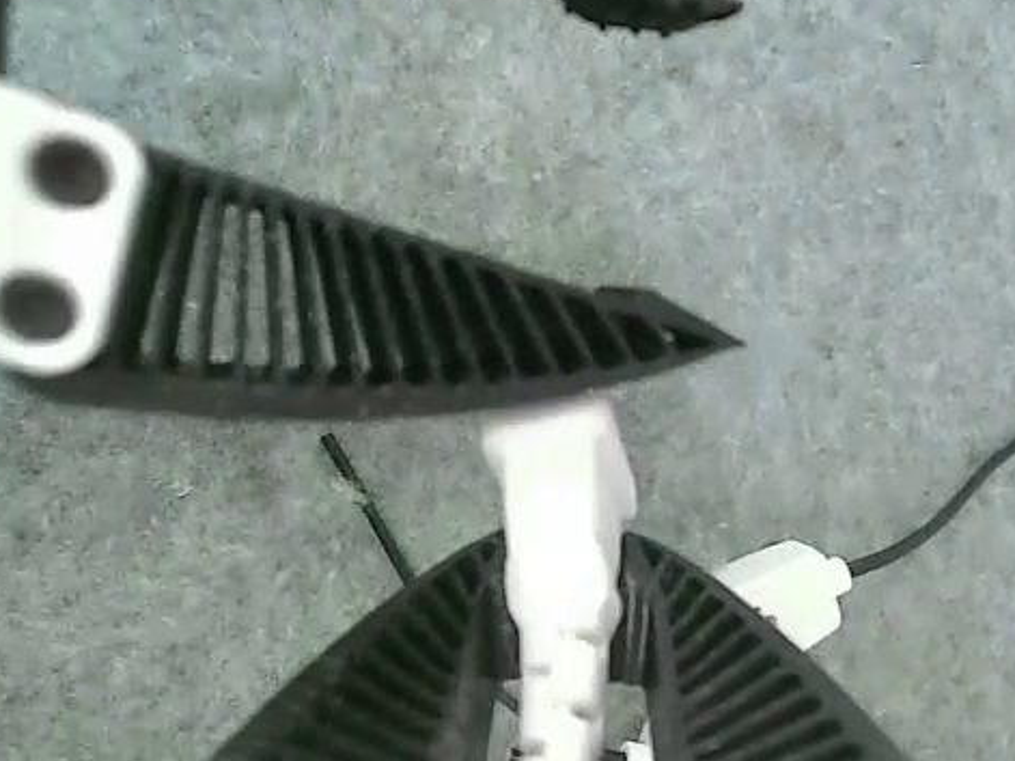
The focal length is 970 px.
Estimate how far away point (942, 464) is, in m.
0.341
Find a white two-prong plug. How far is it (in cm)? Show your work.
Location: (557, 475)
Opposite edges: (552, 407), (592, 754)
Apparent size = √((592 - 552)² + (754 - 407)²) = 349 px
True size ≈ 3.8 cm
Distance from the camera = focal length · true size / apparent size = 970 · 3.8 / 349 = 10.6 cm
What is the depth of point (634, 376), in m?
0.110
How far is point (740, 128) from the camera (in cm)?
31.1
